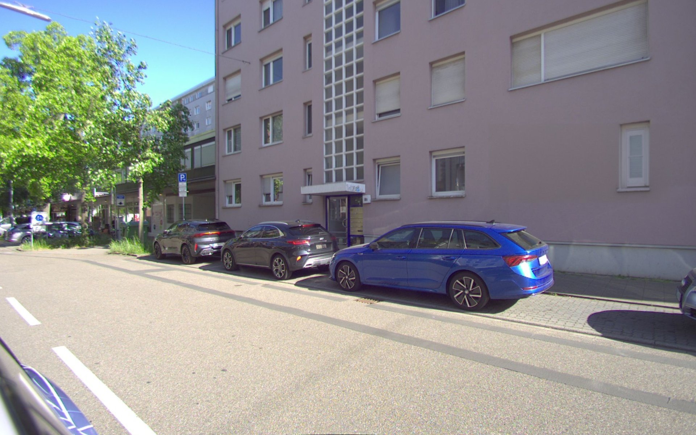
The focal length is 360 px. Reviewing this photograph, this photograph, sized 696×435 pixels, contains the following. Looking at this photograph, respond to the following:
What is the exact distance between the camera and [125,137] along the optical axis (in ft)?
60.4

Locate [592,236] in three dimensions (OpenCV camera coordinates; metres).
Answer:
(5.92, 0.46, 8.55)

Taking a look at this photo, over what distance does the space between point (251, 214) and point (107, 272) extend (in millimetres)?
7255

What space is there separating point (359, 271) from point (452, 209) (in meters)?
4.62

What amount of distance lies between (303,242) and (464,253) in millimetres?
4366

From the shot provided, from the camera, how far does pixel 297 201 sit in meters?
15.6

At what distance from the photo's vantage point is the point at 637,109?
8010 mm

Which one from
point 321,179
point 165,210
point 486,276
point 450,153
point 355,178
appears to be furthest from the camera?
point 165,210

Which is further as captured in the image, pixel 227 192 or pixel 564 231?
pixel 227 192

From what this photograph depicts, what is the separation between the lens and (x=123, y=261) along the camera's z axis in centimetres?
1495

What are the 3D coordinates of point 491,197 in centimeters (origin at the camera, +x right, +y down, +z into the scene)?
(416, -51, 1010)

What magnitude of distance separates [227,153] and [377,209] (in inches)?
427

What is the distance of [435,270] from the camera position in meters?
6.49

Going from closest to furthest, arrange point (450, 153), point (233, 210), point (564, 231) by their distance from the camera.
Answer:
1. point (564, 231)
2. point (450, 153)
3. point (233, 210)

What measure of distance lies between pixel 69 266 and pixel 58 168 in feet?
45.4

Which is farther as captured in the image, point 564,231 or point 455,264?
point 564,231

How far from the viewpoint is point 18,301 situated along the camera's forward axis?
22.7 ft

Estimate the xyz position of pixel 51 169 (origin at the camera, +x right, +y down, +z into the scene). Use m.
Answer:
(-17.51, -2.76, 21.75)

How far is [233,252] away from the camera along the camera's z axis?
1102 cm

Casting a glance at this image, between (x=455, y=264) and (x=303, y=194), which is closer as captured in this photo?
(x=455, y=264)

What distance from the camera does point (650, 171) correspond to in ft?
26.3

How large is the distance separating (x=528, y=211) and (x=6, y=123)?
37550 mm

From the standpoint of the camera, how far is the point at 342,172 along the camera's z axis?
607 inches
